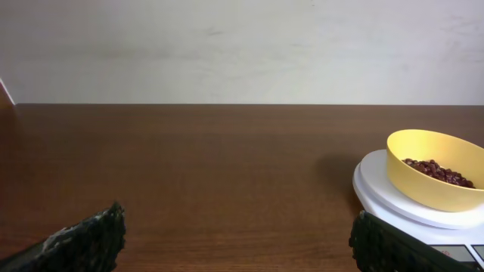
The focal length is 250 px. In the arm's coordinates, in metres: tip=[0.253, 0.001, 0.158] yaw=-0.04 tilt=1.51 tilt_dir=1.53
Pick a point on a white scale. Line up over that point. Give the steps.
White scale: at (449, 230)
Where the gripper would land: below the image
Offset right in the image ≈ 0.227 m
Offset up in the image ≈ 0.115 m
Image right, in the arm's axes = (cos(yaw), sin(yaw)) = (cos(-0.04), sin(-0.04)) = (0.999, -0.040)
Image up, in the arm's axes = (-sin(yaw), cos(yaw)) = (0.040, 0.999)
Move = offset right × image right + offset up × image up = 0.227 × (0.999, -0.040) + 0.115 × (0.040, 0.999) = (0.231, 0.106) m
New position = tip + move = (0.253, 0.001) + (0.231, 0.106) = (0.484, 0.107) m
Distance to move = √(0.231² + 0.106²) = 0.254 m
Lined up before moving (within 0.02 m)? 0.254 ≥ 0.02, so no
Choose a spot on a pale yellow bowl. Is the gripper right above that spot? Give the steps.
Pale yellow bowl: at (417, 144)
Where the gripper would land: below the image
Offset right in the image ≈ 0.243 m
Offset up in the image ≈ 0.223 m
Image right, in the arm's axes = (cos(yaw), sin(yaw)) = (cos(-0.04), sin(-0.04)) = (0.999, -0.040)
Image up, in the arm's axes = (-sin(yaw), cos(yaw)) = (0.040, 0.999)
Move = offset right × image right + offset up × image up = 0.243 × (0.999, -0.040) + 0.223 × (0.040, 0.999) = (0.252, 0.213) m
New position = tip + move = (0.253, 0.001) + (0.252, 0.213) = (0.505, 0.214) m
Distance to move = √(0.252² + 0.213²) = 0.330 m
Lined up (within 0.02 m)? 0.330 ≥ 0.02, so no
